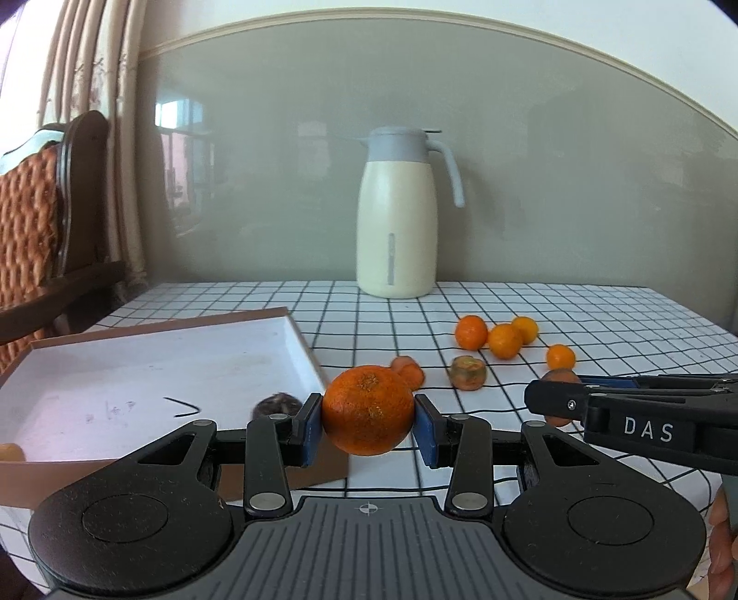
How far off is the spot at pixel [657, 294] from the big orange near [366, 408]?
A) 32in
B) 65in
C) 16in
A
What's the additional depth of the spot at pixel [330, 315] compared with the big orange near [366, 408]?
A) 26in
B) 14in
B
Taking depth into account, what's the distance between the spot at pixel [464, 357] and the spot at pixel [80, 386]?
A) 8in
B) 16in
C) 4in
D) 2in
B
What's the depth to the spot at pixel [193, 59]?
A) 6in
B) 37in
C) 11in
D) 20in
D
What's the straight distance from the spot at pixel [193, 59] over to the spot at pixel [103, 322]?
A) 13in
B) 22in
B
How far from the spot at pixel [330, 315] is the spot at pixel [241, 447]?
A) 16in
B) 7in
A
